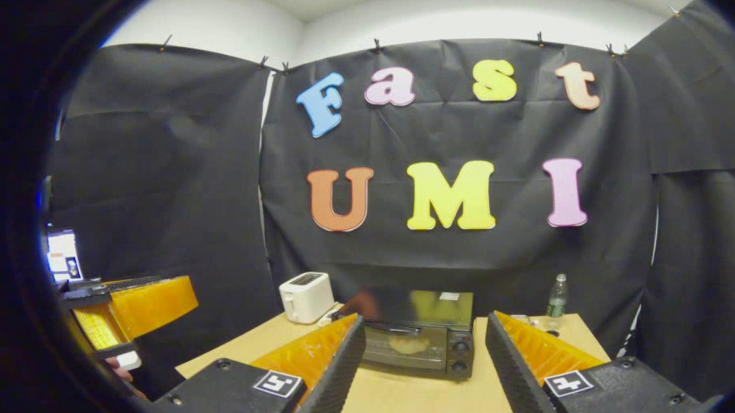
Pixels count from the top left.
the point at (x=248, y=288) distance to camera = 1095 mm
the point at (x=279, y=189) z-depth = 1217 mm
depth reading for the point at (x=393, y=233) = 1064 mm
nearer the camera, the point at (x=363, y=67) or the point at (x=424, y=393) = the point at (x=424, y=393)
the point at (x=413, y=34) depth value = 1065 mm
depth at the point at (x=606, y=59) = 650 mm
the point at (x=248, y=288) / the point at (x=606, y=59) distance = 2223 mm
